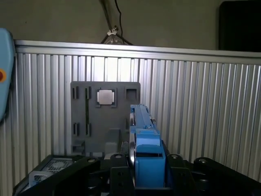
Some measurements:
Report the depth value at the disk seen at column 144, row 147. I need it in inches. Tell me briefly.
Estimated at 4.7 in.
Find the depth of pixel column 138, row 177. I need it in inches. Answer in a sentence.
It's roughly 4.5 in from the lens.
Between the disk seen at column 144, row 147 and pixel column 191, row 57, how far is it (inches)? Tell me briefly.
approx 17.2 in
